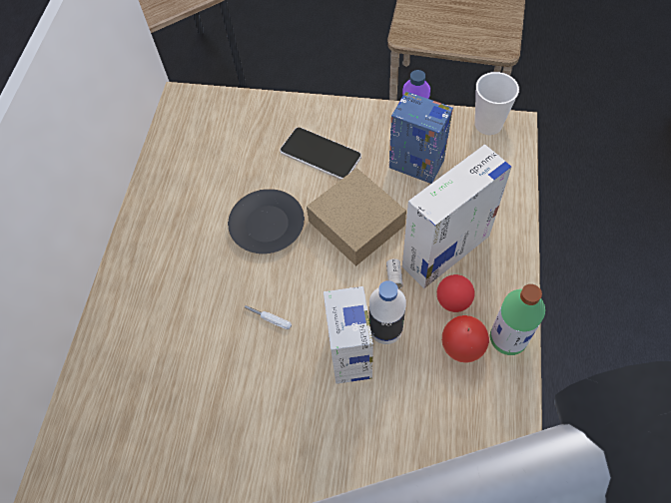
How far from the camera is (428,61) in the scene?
8.884 ft

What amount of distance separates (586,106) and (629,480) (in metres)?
2.539

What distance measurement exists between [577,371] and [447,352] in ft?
3.732

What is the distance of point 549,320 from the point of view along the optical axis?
83.02 inches

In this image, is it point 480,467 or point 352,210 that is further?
point 352,210

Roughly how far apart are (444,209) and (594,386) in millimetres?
706

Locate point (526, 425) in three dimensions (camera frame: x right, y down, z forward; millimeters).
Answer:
(313, 285, 1038)

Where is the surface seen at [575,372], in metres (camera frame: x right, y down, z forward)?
(0.767, 0.387, 2.018)

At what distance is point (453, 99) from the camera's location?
2599 millimetres

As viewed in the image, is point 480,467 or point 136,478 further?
point 136,478

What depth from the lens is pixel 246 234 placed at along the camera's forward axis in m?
1.235

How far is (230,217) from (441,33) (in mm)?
1249

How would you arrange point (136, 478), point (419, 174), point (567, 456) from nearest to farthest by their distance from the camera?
point (567, 456) → point (136, 478) → point (419, 174)

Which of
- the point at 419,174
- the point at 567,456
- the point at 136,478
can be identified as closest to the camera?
the point at 567,456

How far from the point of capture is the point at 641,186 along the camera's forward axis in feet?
7.717

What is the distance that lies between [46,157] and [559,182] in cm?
188.2

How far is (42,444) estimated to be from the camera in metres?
1.062

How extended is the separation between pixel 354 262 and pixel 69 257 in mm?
497

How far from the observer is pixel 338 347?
3.100 feet

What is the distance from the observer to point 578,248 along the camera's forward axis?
2237mm

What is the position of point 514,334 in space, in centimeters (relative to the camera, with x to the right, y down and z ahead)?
(28.8, 13.4, 102.0)

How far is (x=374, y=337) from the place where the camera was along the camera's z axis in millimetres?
1113
